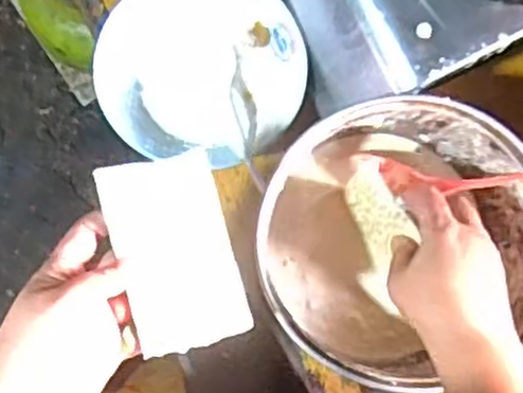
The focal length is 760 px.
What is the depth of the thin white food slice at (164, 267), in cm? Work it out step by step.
Edges: (146, 162), (197, 349)
Real size ~ 11.7 cm
Size in the image = sqrt((197 - 146)**2 + (349 - 162)**2) = 194 px
Distance = focal length * real size / size in the image = 760 * 11.7 / 194 = 45.8 cm
